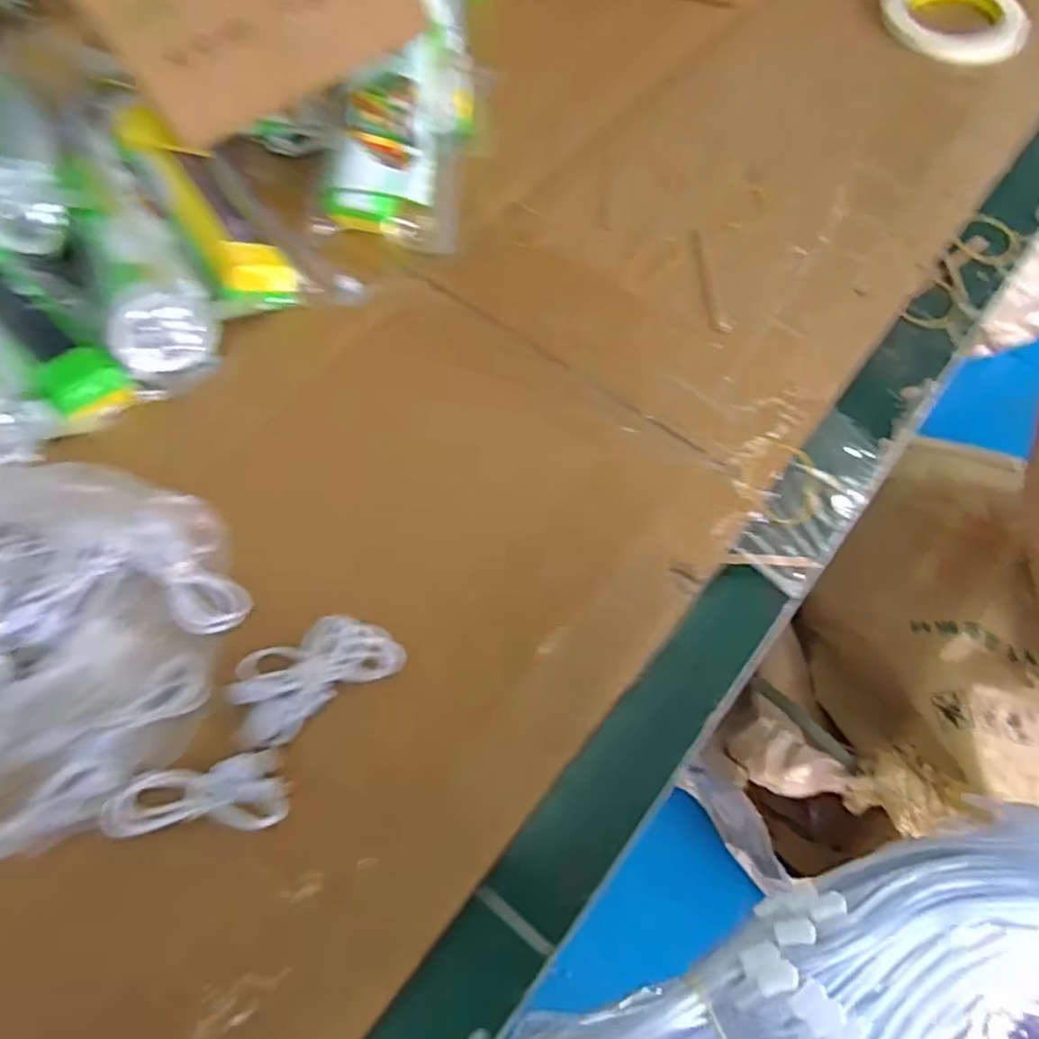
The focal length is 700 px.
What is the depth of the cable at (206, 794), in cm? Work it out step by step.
Edges: (100, 810), (287, 789)
Real size: about 8.5 cm
Size in pixels = sqrt((287 - 100)^2 + (810 - 789)^2) = 188 px
Distance from the camera = focal length * real size / size in pixels = 700 * 8.5 / 188 = 31.6 cm
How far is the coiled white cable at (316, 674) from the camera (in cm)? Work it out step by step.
Edges: (238, 741), (395, 640)
Real size: about 8.9 cm
Size in pixels = sqrt((395 - 238)^2 + (741 - 640)^2) = 187 px
Distance from the camera = focal length * real size / size in pixels = 700 * 8.9 / 187 = 33.3 cm
